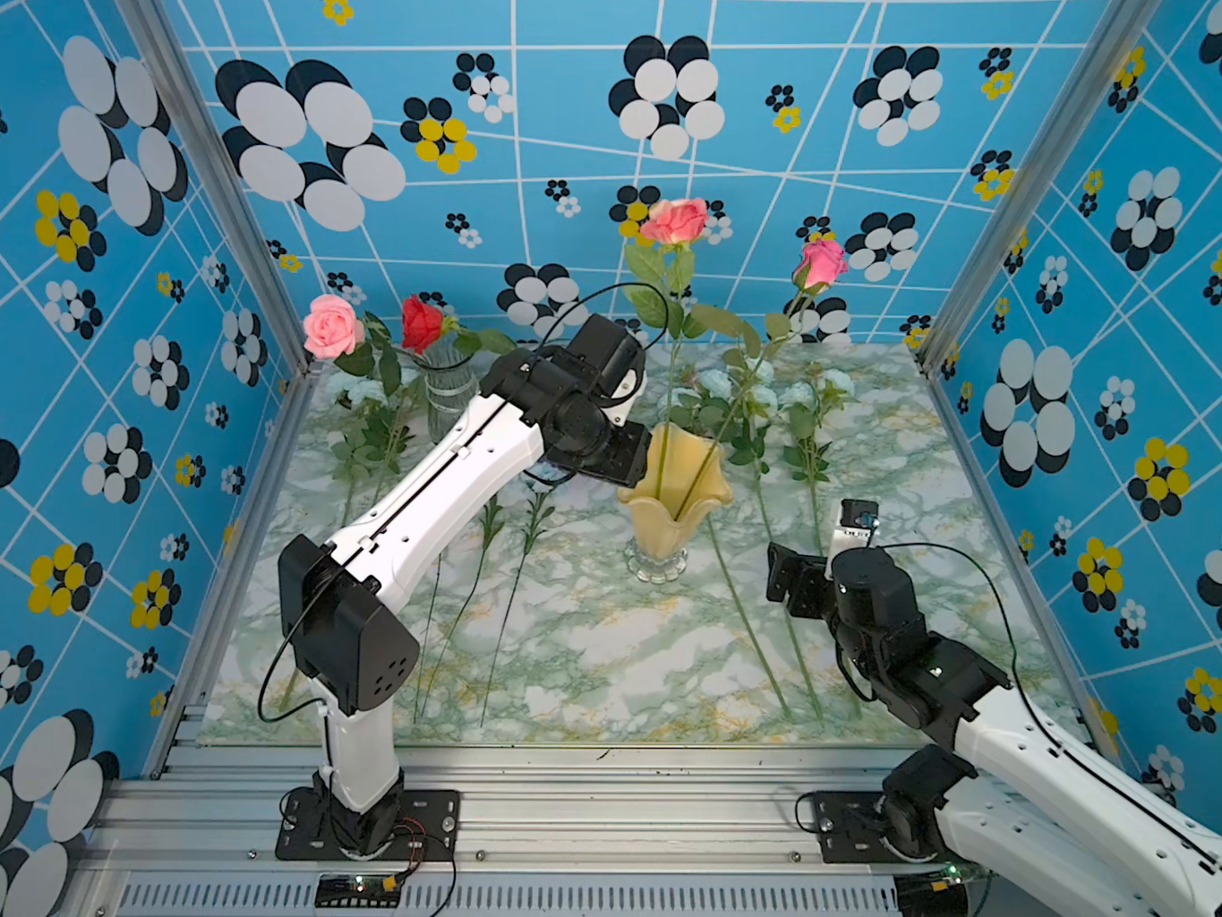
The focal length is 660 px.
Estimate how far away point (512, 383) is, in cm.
55.4
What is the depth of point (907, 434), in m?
1.116
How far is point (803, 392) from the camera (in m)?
1.091
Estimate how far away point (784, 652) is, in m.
0.877
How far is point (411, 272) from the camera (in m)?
1.131
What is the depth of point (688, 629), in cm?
90.7
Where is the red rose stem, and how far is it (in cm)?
(425, 326), 85.2 cm
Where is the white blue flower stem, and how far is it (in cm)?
(712, 524), 100.1 cm
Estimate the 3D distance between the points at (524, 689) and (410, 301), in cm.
52.8
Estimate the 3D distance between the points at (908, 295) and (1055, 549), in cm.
47.1
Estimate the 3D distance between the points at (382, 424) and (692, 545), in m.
0.530
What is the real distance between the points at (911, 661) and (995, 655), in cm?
37.9
